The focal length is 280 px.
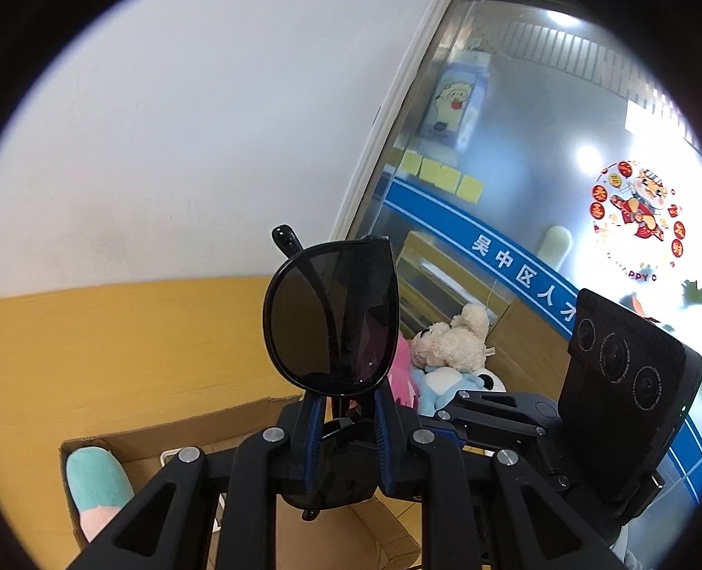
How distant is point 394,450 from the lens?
0.228 ft

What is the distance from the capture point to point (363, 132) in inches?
29.21

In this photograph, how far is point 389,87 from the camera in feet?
2.249

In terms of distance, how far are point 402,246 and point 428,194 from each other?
18.4cm

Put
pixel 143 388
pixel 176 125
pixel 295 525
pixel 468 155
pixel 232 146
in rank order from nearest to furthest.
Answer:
pixel 295 525, pixel 143 388, pixel 176 125, pixel 232 146, pixel 468 155

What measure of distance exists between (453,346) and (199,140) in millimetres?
729

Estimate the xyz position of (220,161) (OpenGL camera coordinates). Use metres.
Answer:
(-0.304, 0.297, -0.564)

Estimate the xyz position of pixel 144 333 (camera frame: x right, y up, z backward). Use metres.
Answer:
(-0.450, -0.097, -0.482)

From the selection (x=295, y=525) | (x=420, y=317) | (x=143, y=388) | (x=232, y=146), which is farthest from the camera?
(x=420, y=317)

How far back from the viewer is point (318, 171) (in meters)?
0.743

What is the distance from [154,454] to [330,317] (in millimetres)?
412

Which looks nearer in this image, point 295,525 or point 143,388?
point 295,525

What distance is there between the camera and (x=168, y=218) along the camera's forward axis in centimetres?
55.8

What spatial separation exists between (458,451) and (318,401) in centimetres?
5.0

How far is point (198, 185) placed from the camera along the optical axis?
0.563 meters

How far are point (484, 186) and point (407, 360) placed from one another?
1.616 ft

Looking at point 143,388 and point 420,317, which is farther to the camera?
point 420,317

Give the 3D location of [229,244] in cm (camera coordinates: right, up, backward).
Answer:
(-32.9, 11.4, -70.9)

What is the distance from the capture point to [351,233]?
940 millimetres

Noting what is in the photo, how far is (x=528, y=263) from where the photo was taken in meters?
0.585

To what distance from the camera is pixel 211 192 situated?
0.596 m

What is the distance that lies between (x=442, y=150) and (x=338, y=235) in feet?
1.430

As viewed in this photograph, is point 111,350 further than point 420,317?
No
